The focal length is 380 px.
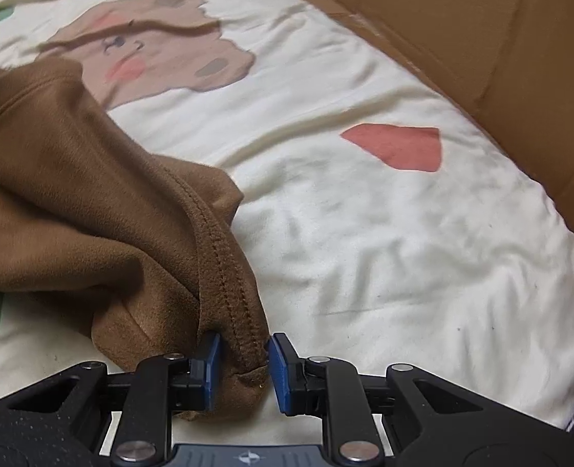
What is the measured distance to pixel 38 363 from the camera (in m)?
0.147

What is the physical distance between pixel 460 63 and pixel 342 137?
0.607 feet

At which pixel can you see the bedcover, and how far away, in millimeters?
(409, 236), 221 millimeters

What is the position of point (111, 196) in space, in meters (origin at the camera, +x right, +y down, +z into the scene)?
(-0.073, -0.016, 0.146)

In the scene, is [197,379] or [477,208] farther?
[477,208]

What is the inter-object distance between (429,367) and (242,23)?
0.326m

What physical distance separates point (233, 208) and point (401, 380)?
112mm

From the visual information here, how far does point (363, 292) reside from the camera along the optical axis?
19.7 cm

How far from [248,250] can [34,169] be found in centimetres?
11.6

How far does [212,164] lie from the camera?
22.3 cm

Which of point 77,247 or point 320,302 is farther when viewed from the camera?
point 320,302

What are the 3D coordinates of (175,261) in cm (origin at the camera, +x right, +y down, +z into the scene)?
(-4.4, 1.1, 14.5)

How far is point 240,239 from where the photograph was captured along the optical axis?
202 millimetres

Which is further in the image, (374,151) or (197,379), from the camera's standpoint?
(374,151)

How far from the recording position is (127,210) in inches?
5.76

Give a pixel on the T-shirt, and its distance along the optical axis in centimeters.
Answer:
(50, 169), 14.6 centimeters

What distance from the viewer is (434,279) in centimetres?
20.7

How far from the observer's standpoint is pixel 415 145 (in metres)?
0.268

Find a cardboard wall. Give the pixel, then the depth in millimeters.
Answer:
(486, 5), 270 millimeters

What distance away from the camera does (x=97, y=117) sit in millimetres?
157
